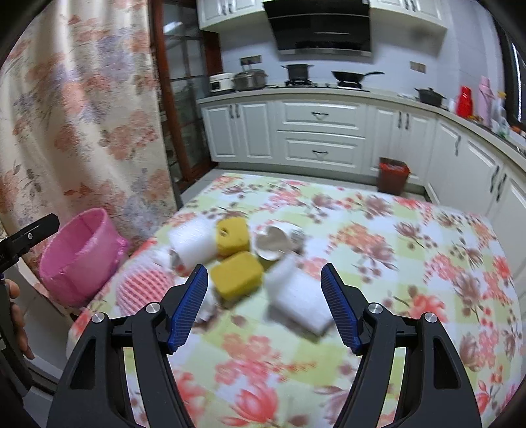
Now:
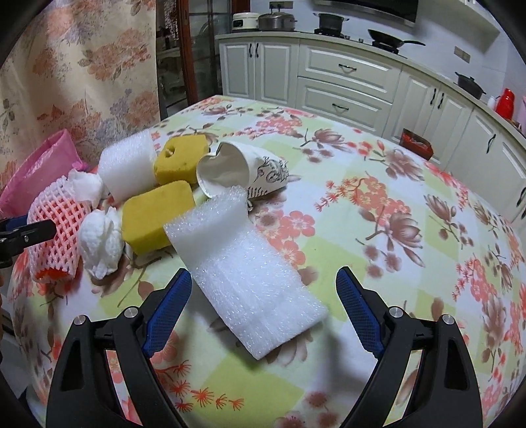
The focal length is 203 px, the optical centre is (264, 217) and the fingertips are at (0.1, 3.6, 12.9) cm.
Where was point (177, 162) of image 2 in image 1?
[234, 239]
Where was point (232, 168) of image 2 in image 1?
[277, 240]
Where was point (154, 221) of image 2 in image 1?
[238, 278]
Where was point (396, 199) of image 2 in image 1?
[374, 233]
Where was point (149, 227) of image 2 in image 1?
[236, 282]
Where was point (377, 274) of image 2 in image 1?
[368, 280]
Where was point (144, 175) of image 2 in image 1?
[208, 250]
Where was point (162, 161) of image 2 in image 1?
[222, 239]
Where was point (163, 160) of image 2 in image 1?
[222, 238]
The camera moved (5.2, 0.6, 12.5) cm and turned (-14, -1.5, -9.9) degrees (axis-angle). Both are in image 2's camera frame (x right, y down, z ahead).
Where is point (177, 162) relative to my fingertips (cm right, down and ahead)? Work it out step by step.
In image 1: (234, 239)
Lens distortion: too large to triangulate
Estimated depth: about 18.9 cm
Right of the camera: about -8.9 cm
Down from the camera: about -5.6 cm
From the fingertips = (right, down, depth) - fingertips = (-8.9, -5.6, 18.9) - (0.1, 3.6, 12.9) = (-9.0, -9.2, 6.0) cm
Would closing now pinch that exact spot? no
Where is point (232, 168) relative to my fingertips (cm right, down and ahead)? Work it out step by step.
In image 1: (277, 240)
Lens distortion: small
Without the rotation = (277, 240) rotated by (14, 1.5, 9.9) degrees = (283, 193)
Shift in x = 283 - 232 = 51 px
Pixels from centre = 283 - 264 = 19 px
Depth = (focal length * move right - pixels from centre * move ahead) / shift = (203 * 5.2 - 19 * 12.5) / 51 = (1055.6 - 237.5) / 51 = 818.1 / 51 = 16.0 cm
Right of the camera = (x - centre x) * depth / focal length = (232 - 264) * 16.0 / 203 = -2.5 cm
Down from the camera = (y - centre y) * depth / focal length = (168 - 217) * 16.0 / 203 = -3.9 cm
From the fingertips = (right, down, depth) - fingertips = (-2.5, -3.9, 16.0) - (0.1, 3.6, 12.9) = (-2.6, -7.5, 3.1) cm
Would closing now pinch that exact spot? no
